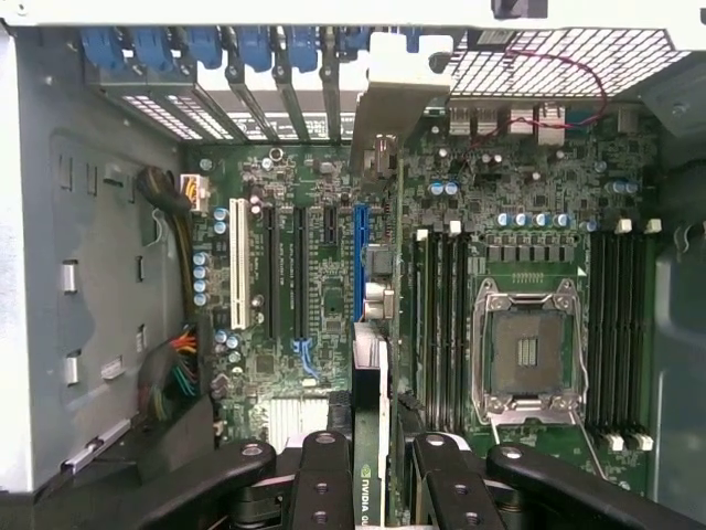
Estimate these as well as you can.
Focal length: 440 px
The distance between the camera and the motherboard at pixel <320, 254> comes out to 29.8 centimeters.
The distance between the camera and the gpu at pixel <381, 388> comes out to 13.2 centimeters.
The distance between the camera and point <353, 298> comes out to 29.8 centimeters.
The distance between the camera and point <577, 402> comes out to 30.3 centimeters.
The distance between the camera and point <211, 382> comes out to 29.2 centimeters.
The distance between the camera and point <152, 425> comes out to 22.5 centimeters.
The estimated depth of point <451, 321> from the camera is 29.9 centimeters.
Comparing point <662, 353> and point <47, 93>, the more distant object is point <662, 353>.
